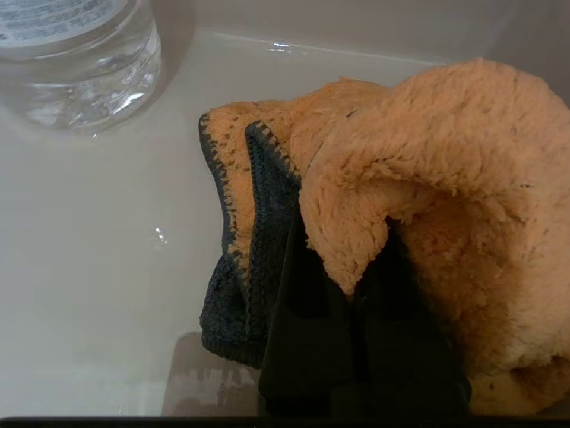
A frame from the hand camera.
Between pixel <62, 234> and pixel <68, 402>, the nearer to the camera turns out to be pixel <68, 402>.
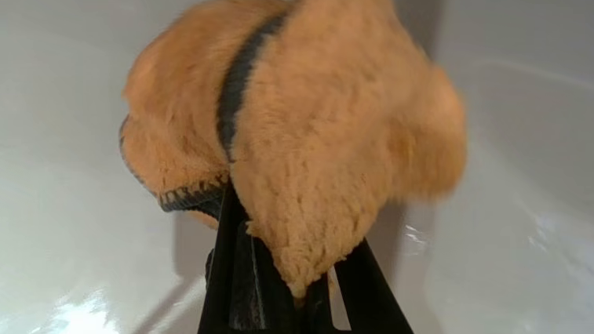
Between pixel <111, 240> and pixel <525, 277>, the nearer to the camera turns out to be pixel <111, 240>.
